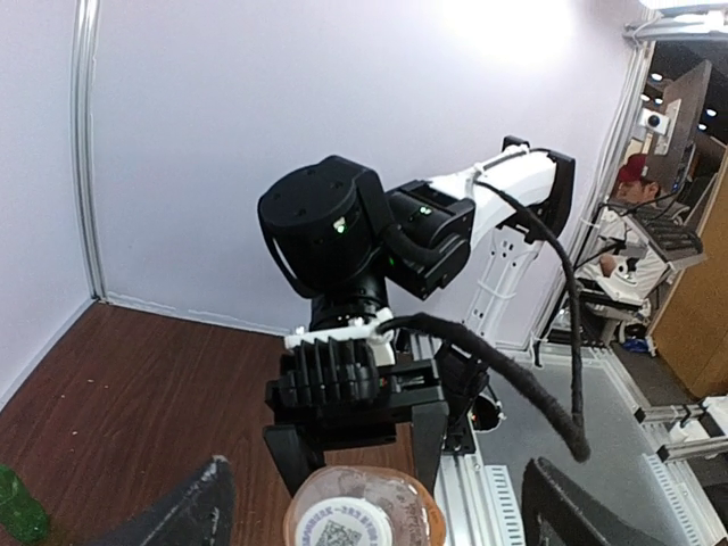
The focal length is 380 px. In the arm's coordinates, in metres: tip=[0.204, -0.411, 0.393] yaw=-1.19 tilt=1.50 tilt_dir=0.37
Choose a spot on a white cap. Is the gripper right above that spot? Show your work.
White cap: pixel (349, 518)
Going straight down, the gripper lands at: (364, 523)
Error right in the picture ≈ -0.005 m
Error up in the picture ≈ 0.002 m
Picture right, in the arm's axes = (cos(yaw), sin(yaw)) = (cos(-1.19), sin(-1.19)) = (0.372, -0.928)
Picture up, in the arm's axes = (-sin(yaw), cos(yaw)) = (0.928, 0.372)
Move = error right * picture right + error up * picture up = -0.005 * (0.372, -0.928) + 0.002 * (0.928, 0.372) = (0.000, 0.005) m
New position = tip + move = (0.204, -0.411) + (0.000, 0.005) = (0.204, -0.406) m
Distance to move = sqrt(0.000^2 + 0.005^2) = 0.005 m
Lined up (within 0.02 m)? 0.005 < 0.02, so yes
